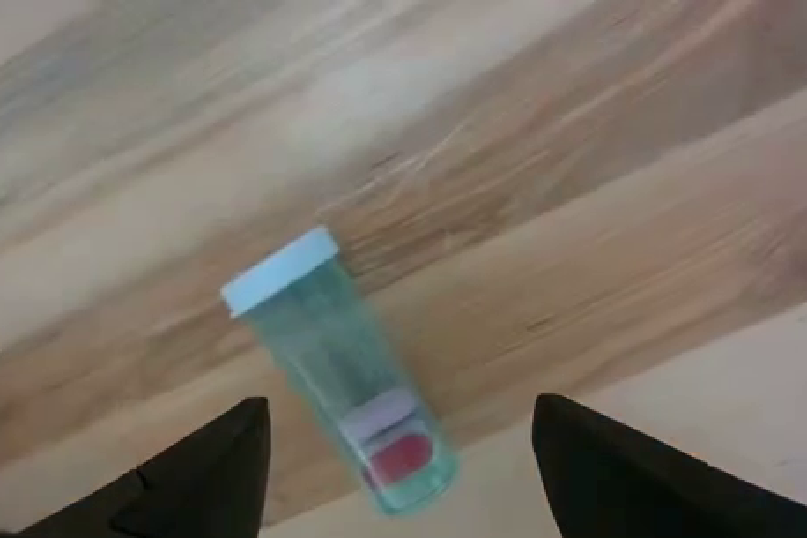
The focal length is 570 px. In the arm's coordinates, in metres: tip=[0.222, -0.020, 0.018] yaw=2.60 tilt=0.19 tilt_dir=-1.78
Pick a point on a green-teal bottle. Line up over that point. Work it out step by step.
Green-teal bottle: pixel (344, 397)
Where the gripper would land: (399, 389)
Error right in the picture ≈ -0.013 m
Error up in the picture ≈ -0.001 m
Picture right, in the arm's axes = (cos(yaw), sin(yaw)) = (cos(2.60), sin(2.60)) = (-0.857, 0.516)
Picture up, in the arm's axes = (-sin(yaw), cos(yaw)) = (-0.516, -0.857)
Move = error right * picture right + error up * picture up = -0.013 * (-0.857, 0.516) + (-0.001) * (-0.516, -0.857) = (0.012, -0.006) m
Goal = tip + move = (0.222, -0.020) + (0.012, -0.006) = (0.234, -0.026) m
Length of the move = sqrt(0.012^2 + (-0.006)^2) = 0.013 m
Lined up already (within 0.02 m)? 0.013 < 0.02, so yes
